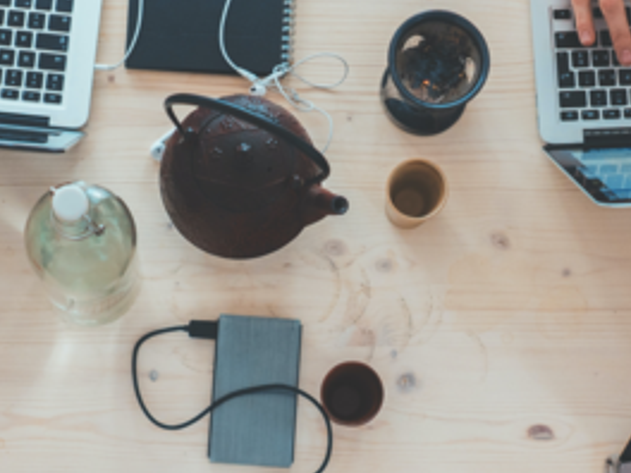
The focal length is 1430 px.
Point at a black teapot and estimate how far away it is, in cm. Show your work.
Pixel: (242, 175)
Edges: (163, 103), (319, 220)
Size in the image = √((319 - 163)² + (220 - 103)²) = 195 px
Actual size ≈ 14.9 cm
Depth = focal length × actual size / size in the image = 1430 × 14.9 / 195 = 109.3 cm
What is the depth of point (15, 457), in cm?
120.4
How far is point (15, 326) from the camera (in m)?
1.22
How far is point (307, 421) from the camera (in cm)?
122.9
